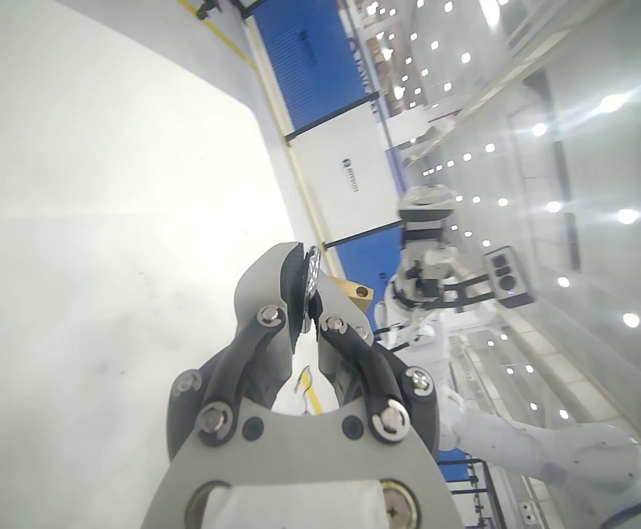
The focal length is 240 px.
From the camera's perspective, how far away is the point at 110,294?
0.658 feet

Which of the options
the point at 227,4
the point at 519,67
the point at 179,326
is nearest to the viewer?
the point at 179,326

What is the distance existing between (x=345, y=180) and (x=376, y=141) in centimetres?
54.5

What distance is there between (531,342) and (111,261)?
21.677ft

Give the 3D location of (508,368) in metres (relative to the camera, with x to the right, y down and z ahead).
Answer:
(3.989, 2.102, 4.623)

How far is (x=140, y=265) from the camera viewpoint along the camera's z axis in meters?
0.23

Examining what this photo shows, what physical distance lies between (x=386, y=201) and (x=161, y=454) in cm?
297.9

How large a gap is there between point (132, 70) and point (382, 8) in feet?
23.18

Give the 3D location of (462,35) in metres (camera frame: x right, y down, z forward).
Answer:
(2.807, -4.246, 4.047)

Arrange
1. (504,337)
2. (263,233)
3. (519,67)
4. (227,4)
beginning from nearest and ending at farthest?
(263,233) → (227,4) → (519,67) → (504,337)

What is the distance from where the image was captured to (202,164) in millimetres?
360

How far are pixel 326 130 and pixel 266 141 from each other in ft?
2.62

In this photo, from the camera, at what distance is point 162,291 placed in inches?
9.77

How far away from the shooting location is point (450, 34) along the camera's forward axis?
430.5 centimetres

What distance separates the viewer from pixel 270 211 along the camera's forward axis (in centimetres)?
55.1

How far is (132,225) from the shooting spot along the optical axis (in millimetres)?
234

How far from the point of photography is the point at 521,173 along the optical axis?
4.17 m

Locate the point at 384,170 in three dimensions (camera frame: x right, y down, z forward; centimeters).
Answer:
(85.1, -108.7, 274.3)

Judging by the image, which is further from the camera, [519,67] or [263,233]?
[519,67]

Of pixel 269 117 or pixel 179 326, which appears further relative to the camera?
pixel 269 117

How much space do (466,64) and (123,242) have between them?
6.28 metres

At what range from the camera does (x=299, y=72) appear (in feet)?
8.89

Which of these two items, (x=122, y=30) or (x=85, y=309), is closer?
(x=85, y=309)
